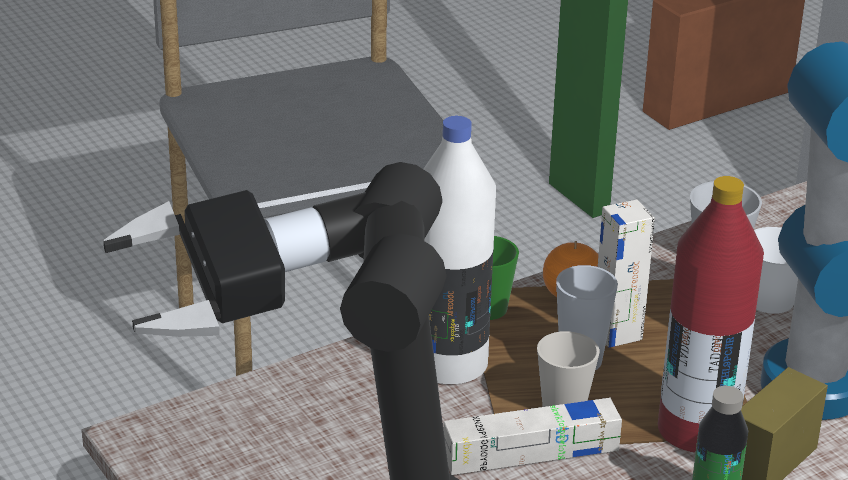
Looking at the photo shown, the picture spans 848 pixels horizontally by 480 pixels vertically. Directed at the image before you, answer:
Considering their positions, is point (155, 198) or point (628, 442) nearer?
point (628, 442)

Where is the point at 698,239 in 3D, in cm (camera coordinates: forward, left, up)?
(190.3, -27.7, 0.1)

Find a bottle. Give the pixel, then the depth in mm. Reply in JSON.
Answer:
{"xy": [709, 312], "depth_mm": 1922}

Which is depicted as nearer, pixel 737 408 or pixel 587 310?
pixel 737 408

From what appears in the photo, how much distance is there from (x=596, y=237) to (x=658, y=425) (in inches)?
67.96

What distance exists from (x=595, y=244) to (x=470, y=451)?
180.9 centimetres

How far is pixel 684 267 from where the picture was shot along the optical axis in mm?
1917

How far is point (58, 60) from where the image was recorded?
4348 millimetres

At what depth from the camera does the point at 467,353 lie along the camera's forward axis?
2095mm

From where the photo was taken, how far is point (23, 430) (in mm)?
3222

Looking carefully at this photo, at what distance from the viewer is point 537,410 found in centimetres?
200.7

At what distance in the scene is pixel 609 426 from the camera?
2.00m

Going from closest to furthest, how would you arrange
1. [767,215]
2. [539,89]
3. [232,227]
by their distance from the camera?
1. [232,227]
2. [767,215]
3. [539,89]

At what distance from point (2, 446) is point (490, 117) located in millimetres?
1441

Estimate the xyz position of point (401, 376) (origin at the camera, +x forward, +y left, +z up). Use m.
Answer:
(1.550, 0.018, -0.112)

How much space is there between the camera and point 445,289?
6.705 ft

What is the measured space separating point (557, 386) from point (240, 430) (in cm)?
34.6

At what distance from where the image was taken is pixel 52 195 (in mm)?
3857
